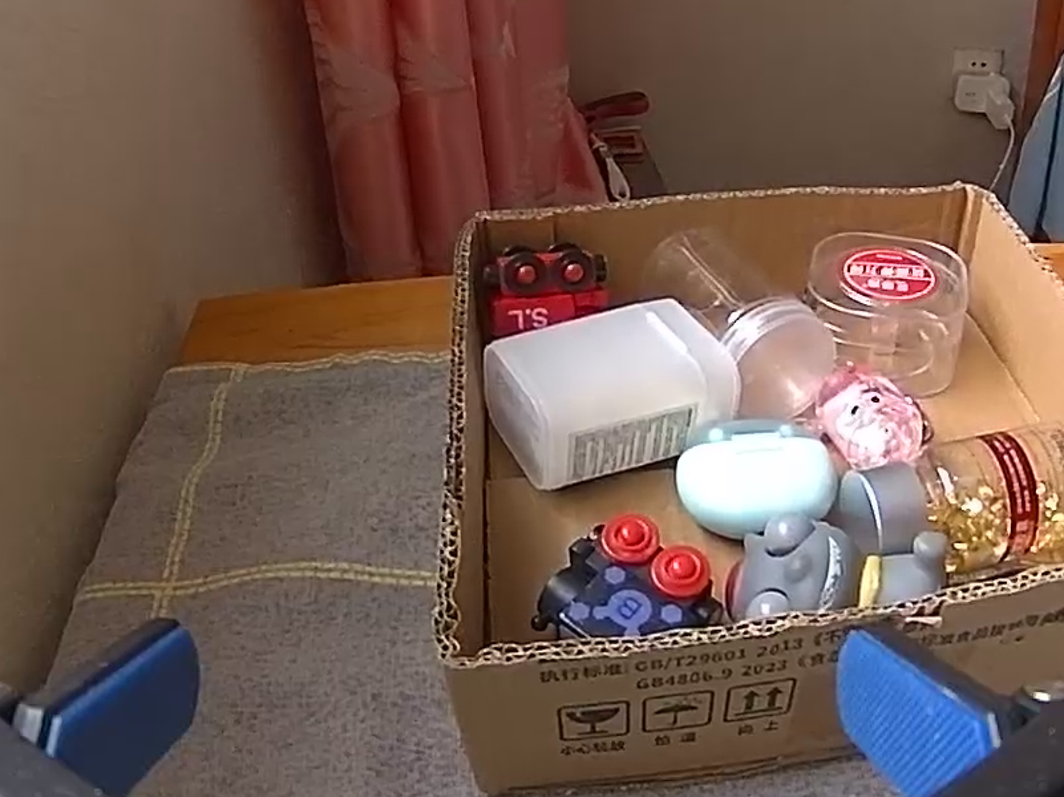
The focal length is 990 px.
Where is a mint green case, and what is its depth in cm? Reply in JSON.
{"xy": [752, 476], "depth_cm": 34.9}
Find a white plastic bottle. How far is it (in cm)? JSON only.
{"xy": [609, 389], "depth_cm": 36.1}
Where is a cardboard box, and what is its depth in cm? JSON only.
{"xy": [796, 699], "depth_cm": 27.2}
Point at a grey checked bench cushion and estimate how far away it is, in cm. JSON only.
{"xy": [292, 566], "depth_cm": 38.1}
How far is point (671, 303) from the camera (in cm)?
40.7
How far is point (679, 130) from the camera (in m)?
1.461
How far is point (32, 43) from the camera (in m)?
0.379
